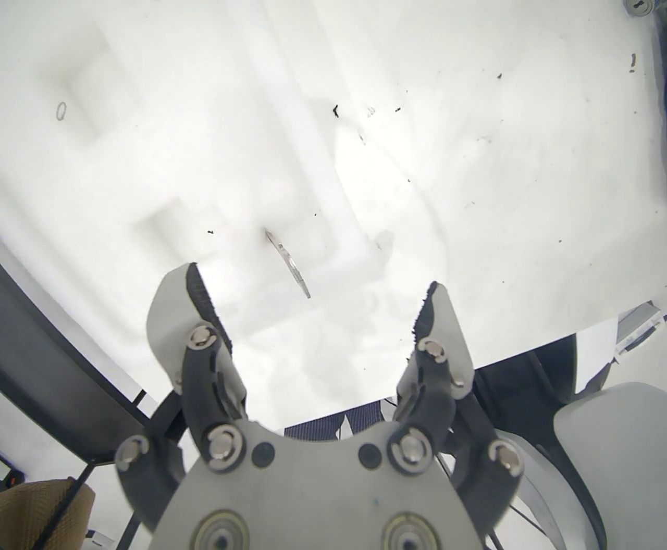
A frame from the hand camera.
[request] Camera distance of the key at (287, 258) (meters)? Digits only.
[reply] 0.179
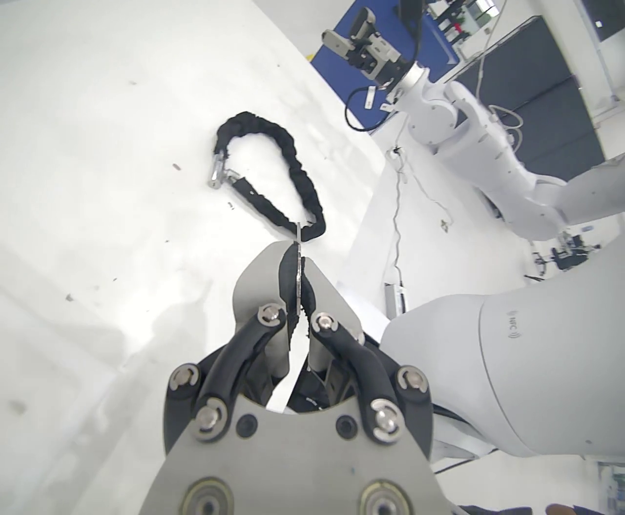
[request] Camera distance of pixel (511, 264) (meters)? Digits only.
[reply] 3.525
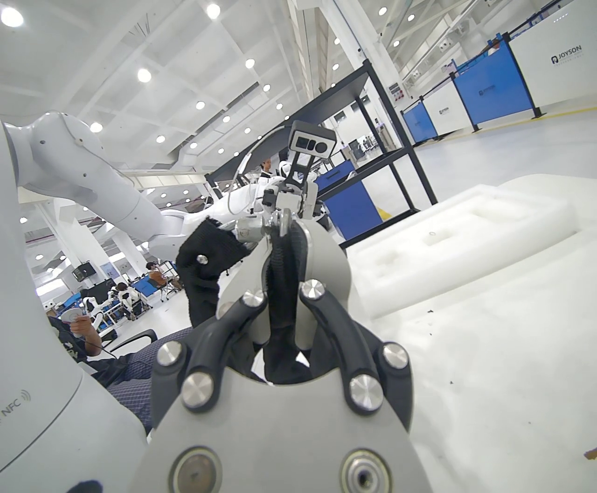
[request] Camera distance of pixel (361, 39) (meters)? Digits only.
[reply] 3.194
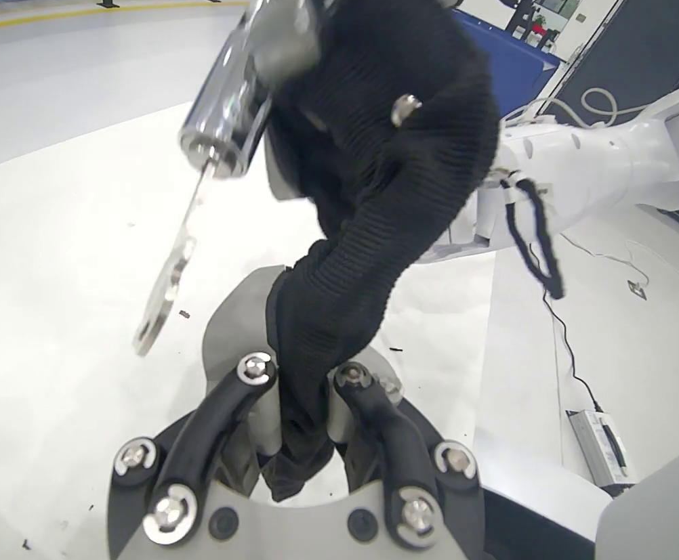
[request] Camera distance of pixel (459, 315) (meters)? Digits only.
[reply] 0.418
